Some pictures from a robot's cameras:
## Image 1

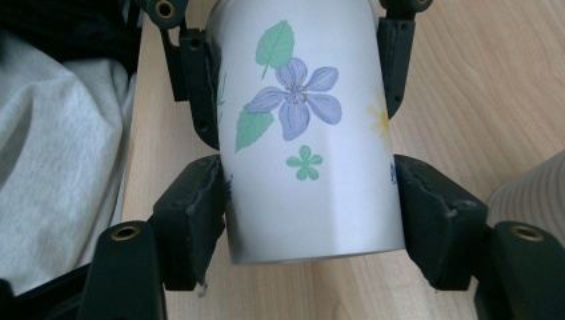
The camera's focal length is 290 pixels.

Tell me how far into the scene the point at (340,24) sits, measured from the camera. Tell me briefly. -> Roughly 7.3 cm.
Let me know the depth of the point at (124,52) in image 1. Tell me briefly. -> Roughly 26.7 cm.
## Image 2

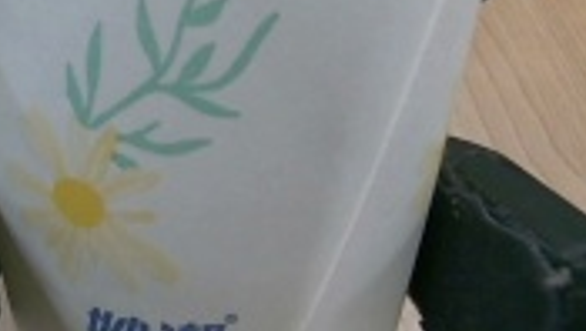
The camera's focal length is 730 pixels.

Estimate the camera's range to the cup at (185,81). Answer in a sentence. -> The cup at (185,81) sits about 6.3 cm away.
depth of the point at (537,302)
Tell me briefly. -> About 7.6 cm from the camera.
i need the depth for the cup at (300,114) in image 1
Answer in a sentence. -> Its depth is about 6.8 cm.
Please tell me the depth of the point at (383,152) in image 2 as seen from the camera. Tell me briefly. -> Approximately 7.4 cm.
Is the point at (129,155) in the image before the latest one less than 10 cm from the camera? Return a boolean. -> false
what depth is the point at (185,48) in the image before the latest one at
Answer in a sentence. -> It's roughly 8.5 cm from the lens.
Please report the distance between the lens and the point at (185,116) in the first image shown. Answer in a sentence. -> It's 21.5 cm away.
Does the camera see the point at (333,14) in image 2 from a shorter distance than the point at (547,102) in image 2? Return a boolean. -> true
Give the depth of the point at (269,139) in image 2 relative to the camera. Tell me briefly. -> Close to 6.8 cm.
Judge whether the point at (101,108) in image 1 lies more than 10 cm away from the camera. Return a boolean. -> true
